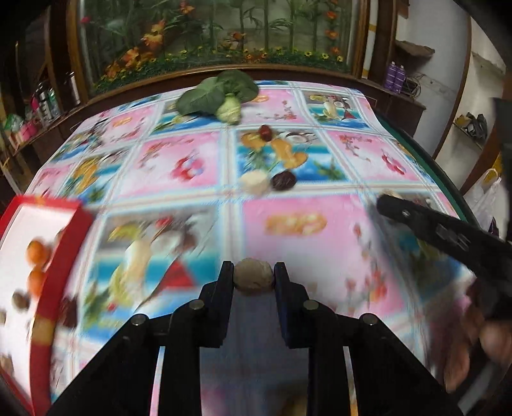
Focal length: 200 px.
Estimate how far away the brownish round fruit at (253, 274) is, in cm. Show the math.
Real size ≈ 2.2 cm
Opposite edges: (253, 258), (253, 292)
Size in pixels = 292 - 258 = 34 px
Depth = focal length * real size / size in pixels = 200 * 2.2 / 34 = 12.9 cm
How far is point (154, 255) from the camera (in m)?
0.139
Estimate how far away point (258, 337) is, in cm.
10.5
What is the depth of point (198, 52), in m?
0.785
